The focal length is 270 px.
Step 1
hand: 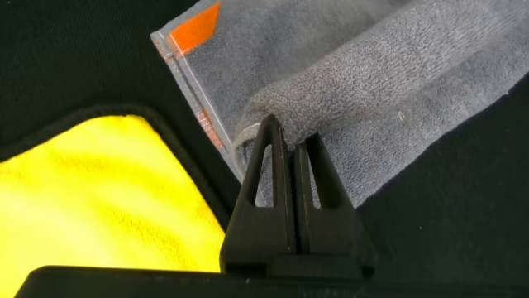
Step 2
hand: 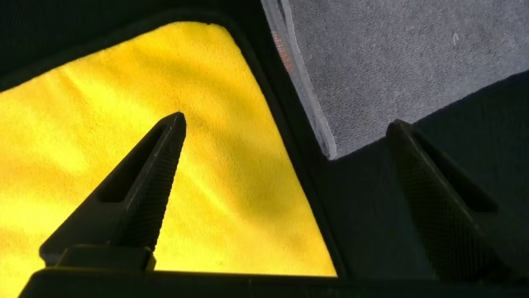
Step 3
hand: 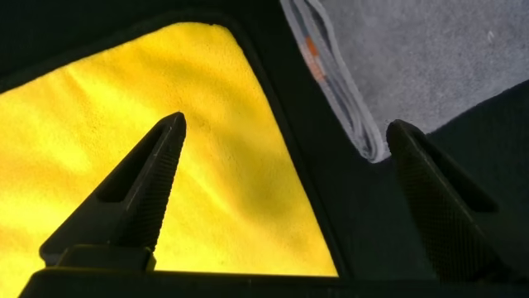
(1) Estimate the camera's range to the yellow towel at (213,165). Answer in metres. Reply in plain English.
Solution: Along the camera's viewing axis, the yellow towel at (213,165) is 0.203 m out.
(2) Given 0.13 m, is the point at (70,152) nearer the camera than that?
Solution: nope
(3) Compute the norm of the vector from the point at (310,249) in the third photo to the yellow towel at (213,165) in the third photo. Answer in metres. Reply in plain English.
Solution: The real-world distance between the point at (310,249) in the third photo and the yellow towel at (213,165) in the third photo is approximately 0.108 m.
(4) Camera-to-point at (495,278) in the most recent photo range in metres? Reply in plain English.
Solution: Relative to the camera, the point at (495,278) in the most recent photo sits at a depth of 0.065 m.
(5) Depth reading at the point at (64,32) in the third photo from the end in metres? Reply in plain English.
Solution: The range from the camera to the point at (64,32) in the third photo from the end is 0.188 m.
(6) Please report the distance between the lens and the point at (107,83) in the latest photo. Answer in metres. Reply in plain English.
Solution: The point at (107,83) in the latest photo lies at roughly 0.185 m from the camera.
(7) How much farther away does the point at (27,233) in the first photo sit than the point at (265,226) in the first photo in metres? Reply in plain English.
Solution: The camera's distance to the point at (27,233) in the first photo is greater than its distance to the point at (265,226) in the first photo by 0.088 m.
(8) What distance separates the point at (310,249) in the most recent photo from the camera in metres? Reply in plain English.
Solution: The point at (310,249) in the most recent photo has a depth from the camera of 0.224 m.
